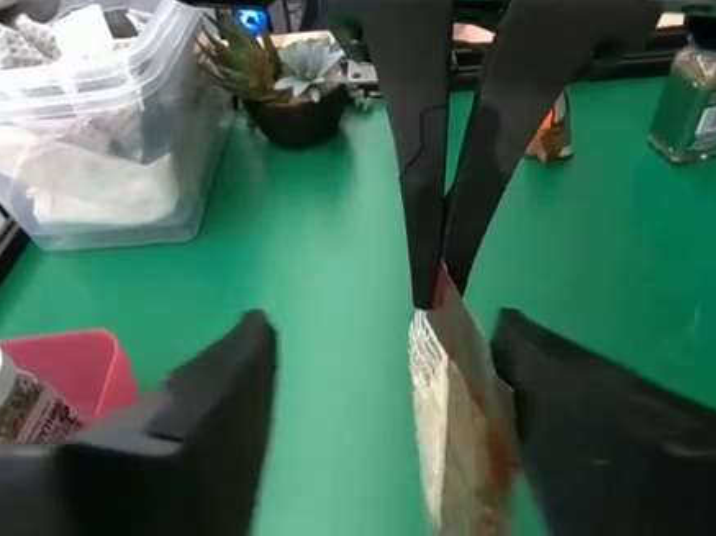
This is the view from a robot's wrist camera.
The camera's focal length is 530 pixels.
A robot must accept the correct claim about distance to the camera. Which does it accept: the packet at (454, 405) is nearer or the small plant at (287, 86) is nearer?
A. the small plant is nearer
B. the packet is nearer
Answer: B
Should someone push the small plant at (287, 86) leftward, as the camera sees it, to bring it within the gripper's reach?
A. no
B. yes
Answer: A
Turn the photo upside down with a half-turn. Is the small plant at (287, 86) then to the left or right of the packet at (454, 405)?
A. right
B. left
Answer: A
